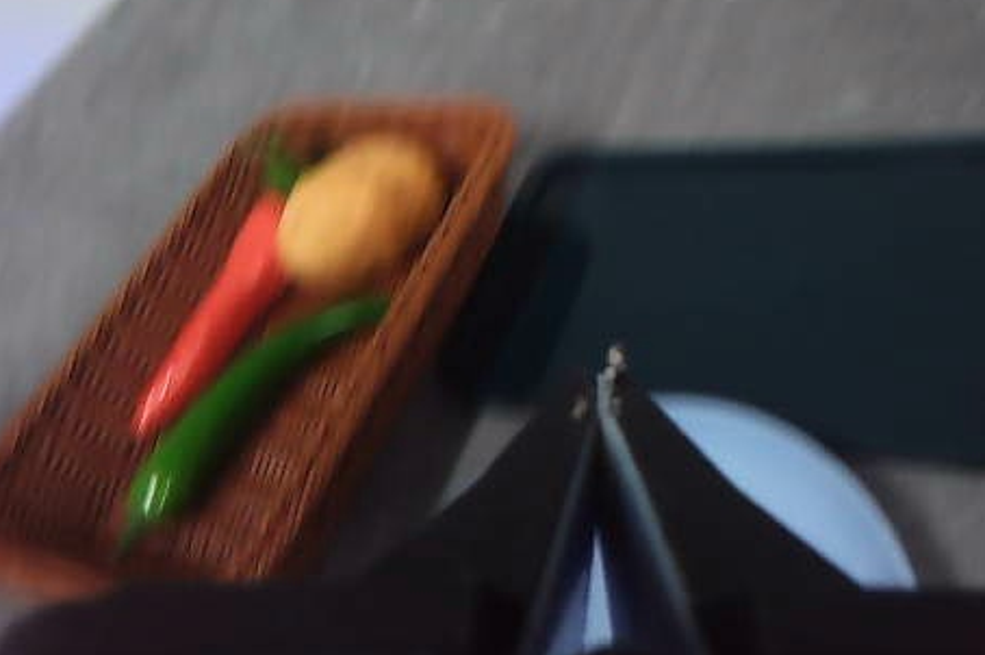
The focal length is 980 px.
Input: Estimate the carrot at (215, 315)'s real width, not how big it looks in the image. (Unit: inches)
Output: 1.2 inches
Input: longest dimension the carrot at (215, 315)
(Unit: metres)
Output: 0.111 metres
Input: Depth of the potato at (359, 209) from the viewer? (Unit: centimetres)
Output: 48.4 centimetres
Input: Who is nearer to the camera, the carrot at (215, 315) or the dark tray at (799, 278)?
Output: the dark tray
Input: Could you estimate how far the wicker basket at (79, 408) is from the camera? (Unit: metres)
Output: 0.485 metres
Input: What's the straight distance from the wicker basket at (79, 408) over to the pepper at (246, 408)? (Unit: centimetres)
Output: 8.8 centimetres
